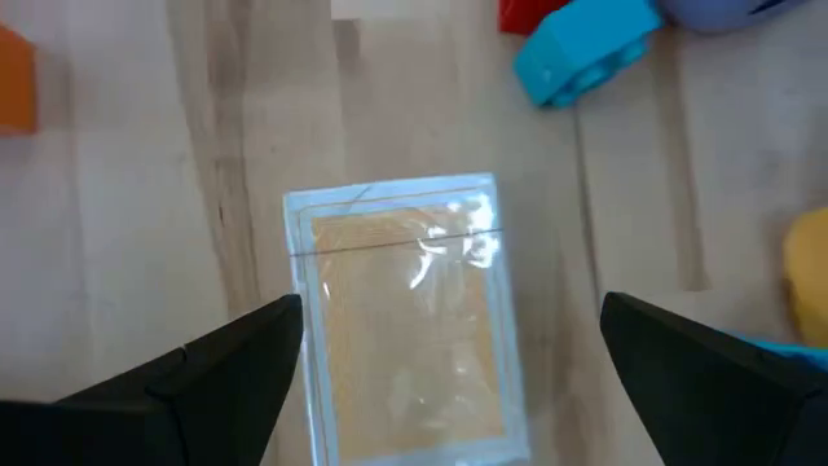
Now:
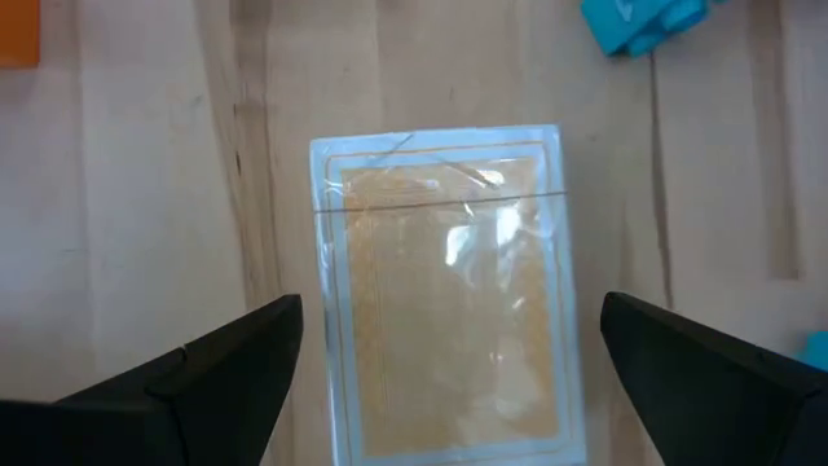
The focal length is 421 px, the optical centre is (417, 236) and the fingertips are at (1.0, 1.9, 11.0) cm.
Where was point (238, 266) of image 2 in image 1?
[223, 306]
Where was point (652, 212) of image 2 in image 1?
[581, 240]
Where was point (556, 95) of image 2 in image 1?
[495, 145]
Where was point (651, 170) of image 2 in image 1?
[579, 205]
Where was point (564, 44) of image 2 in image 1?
[500, 100]
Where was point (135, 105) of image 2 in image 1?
[125, 163]
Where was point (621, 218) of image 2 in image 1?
[556, 246]
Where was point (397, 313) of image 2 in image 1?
[365, 339]
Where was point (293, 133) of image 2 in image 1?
[268, 184]
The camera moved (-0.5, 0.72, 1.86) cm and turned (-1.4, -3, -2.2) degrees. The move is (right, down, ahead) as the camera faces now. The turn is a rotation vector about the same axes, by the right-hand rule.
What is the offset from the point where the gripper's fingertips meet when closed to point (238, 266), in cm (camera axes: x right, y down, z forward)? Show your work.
In image 1: (223, 306)
Lens distortion: small, but the shift is too small to rely on once the turn is undone
Depth by eye ≈ 11.5 cm
Right of the camera = (x − centre x) × depth ÷ focal length = (238 − 417) × 11.5 ÷ 421 = -4.9 cm
Down from the camera = (y − centre y) × depth ÷ focal length = (266 − 236) × 11.5 ÷ 421 = 0.8 cm
From the fingertips = (right, down, depth) − fingertips = (-4.9, 0.8, 11.5) − (1.0, 1.9, 11.0) = (-5.9, -1.1, 0.5) cm
Between the fingers? no
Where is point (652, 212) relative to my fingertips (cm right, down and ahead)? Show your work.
In image 1: (581, 240)
Lens distortion: small
Without the rotation = (581, 240) rotated by (1.4, 3, 2.2) degrees = (607, 237)
Disparity in x = 607 − 652 = -45 px
Pixels from centre = 607 − 417 = 190 px
Depth = (focal length × move right − pixels from centre × move ahead) ÷ disparity = (421 × (-0.5) − 190 × 1.86) ÷ (-45) = (-210.5 − 353.4) ÷ (-45) = -563.9 ÷ (-45) = 12.5 cm
Right of the camera = (x − centre x) × depth ÷ focal length = (652 − 417) × 12.5 ÷ 421 = 7.0 cm
Down from the camera = (y − centre y) × depth ÷ focal length = (212 − 236) × 12.5 ÷ 421 = -0.7 cm
From the fingertips = (right, down, depth) − fingertips = (7.0, -0.7, 12.5) − (1.0, 1.9, 11.0) = (6.0, -2.6, 1.5) cm
Between the fingers? no
